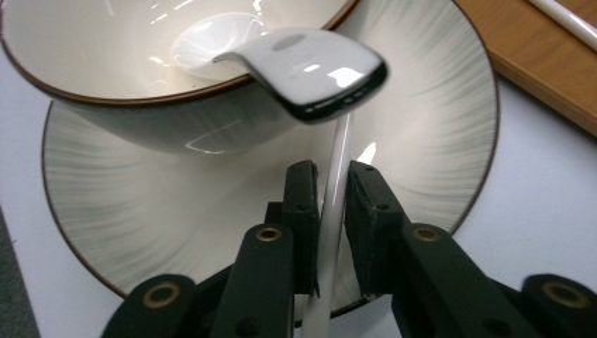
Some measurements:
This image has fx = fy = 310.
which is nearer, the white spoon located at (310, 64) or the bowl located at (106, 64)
the white spoon
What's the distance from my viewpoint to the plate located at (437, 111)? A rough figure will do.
13 cm
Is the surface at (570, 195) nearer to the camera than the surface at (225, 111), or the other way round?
the surface at (225, 111)
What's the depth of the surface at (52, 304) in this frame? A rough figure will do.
13 cm
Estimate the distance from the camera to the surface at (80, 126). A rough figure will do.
13 cm
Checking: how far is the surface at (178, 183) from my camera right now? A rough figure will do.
14 cm
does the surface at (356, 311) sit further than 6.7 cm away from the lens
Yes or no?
yes
